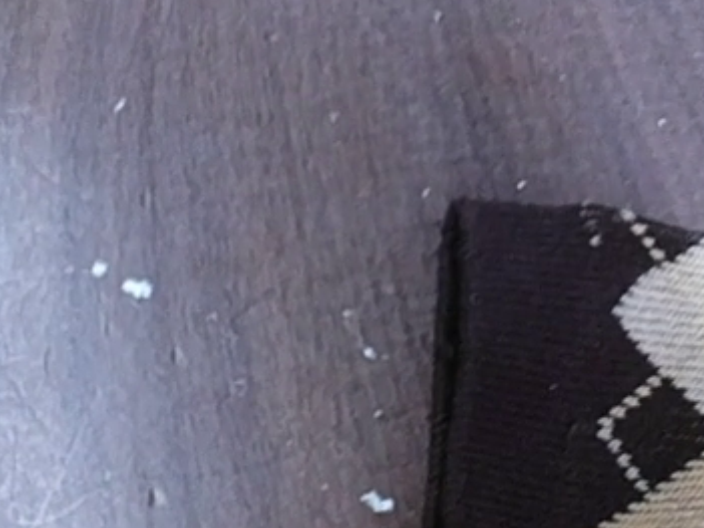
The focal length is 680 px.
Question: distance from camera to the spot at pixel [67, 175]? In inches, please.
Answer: Approximately 4.3 inches

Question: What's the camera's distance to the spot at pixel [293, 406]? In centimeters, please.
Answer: Approximately 10.5 centimeters

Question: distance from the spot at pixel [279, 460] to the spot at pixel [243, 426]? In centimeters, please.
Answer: Approximately 0.8 centimeters

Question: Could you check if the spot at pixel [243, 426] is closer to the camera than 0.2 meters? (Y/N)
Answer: Y

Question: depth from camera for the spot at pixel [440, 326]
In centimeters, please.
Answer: Approximately 11.0 centimeters

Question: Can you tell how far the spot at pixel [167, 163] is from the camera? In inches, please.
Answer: Approximately 4.4 inches

